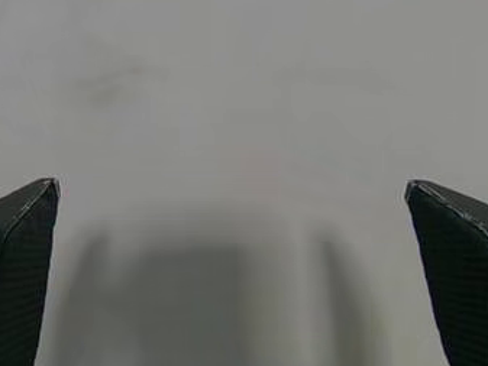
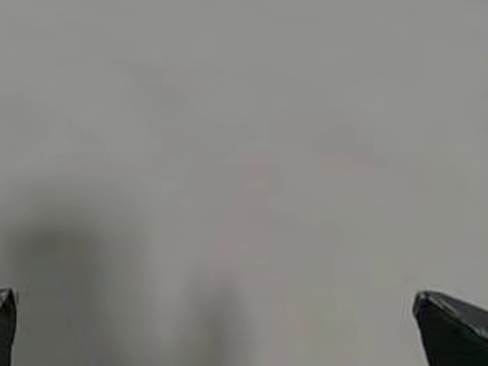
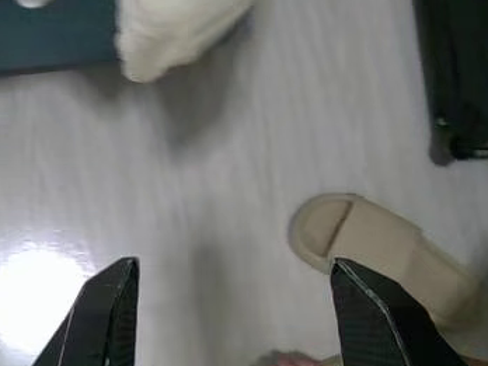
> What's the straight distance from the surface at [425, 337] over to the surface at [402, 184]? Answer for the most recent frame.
Somewhere around 749mm.
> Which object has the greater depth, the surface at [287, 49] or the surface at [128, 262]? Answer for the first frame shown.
The more distant is the surface at [287, 49].
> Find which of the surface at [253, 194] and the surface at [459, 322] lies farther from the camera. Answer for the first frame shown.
That would be the surface at [253, 194].
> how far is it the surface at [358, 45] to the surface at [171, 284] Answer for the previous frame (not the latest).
Around 142mm, point to point.
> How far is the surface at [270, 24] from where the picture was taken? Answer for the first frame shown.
Estimated at 200mm.
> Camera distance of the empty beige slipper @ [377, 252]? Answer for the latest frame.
734mm.
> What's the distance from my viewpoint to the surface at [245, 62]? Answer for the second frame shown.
I'd estimate 304mm.
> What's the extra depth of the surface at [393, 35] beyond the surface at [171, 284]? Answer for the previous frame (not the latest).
Approximately 62mm.
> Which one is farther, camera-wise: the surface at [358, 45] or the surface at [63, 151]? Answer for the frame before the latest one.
The surface at [358, 45] is further.
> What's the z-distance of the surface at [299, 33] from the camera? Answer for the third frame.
Somewhere near 819mm.
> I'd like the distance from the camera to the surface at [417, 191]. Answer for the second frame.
300mm from the camera.
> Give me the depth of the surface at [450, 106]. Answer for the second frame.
It's about 318mm away.
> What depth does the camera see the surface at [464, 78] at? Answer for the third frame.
Maybe 718mm.
